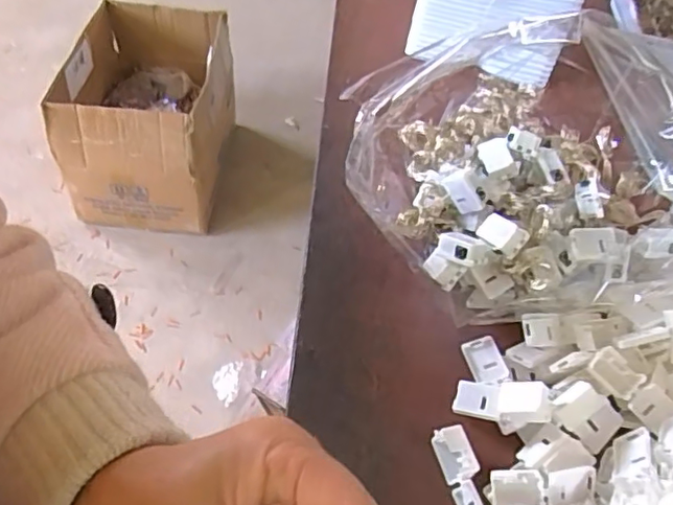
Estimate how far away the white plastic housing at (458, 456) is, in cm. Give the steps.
Opposite edges: (443, 427), (466, 480)
Physical size ≈ 3.1 cm
Size in the image = √((466 - 443)² + (480 - 427)²) = 58 px
Focal length ≈ 610 px
Distance = focal length × physical size / size in the image = 610 × 3.1 / 58 = 32.6 cm
